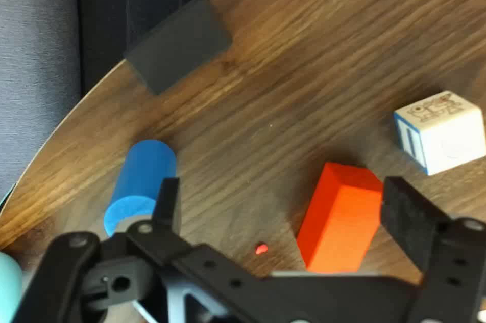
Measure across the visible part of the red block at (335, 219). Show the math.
Physical size ≈ 4.0 cm
Opposite edges: (307, 208), (374, 234)
Size in the image = √((374 − 307)² + (234 − 208)²) = 72 px
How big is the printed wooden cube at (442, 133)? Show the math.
Physical size ≈ 3.9 cm
Opposite edges: (429, 96), (454, 167)
Size in the image = √((454 − 429)² + (167 − 96)²) = 75 px
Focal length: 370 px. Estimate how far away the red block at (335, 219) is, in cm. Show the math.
Distance from the camera = focal length × physical size / size in the image = 370 × 4.0 / 72 = 20.6 cm
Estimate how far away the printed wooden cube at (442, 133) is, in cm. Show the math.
Distance from the camera = focal length × physical size / size in the image = 370 × 3.9 / 75 = 19.2 cm
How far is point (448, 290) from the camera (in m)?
0.079
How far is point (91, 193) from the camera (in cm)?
22.6
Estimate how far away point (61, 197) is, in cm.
22.6
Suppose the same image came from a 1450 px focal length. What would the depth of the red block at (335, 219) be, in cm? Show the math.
Distance from the camera = focal length × physical size / size in the image = 1450 × 4.0 / 72 = 80.6 cm
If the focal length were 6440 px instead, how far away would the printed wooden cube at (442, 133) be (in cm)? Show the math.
Distance from the camera = focal length × physical size / size in the image = 6440 × 3.9 / 75 = 334.9 cm
